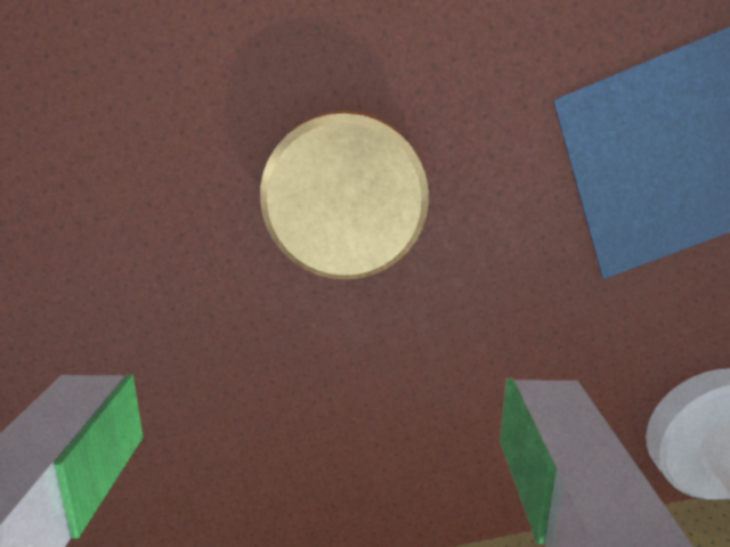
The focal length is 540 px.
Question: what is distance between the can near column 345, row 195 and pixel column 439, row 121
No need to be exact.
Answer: Roughly 0.07 m in a straight line.

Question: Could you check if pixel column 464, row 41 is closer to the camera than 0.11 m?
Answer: no

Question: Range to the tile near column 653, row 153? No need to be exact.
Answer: Estimated at 0.29 m.

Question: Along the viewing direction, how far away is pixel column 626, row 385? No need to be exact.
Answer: Around 0.35 m.

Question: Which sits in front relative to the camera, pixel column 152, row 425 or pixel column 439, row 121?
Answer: Pixel column 439, row 121, by the look of it.

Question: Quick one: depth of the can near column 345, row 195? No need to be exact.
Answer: The depth is 0.27 m.

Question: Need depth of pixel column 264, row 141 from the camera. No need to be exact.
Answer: Somewhere near 0.29 m.

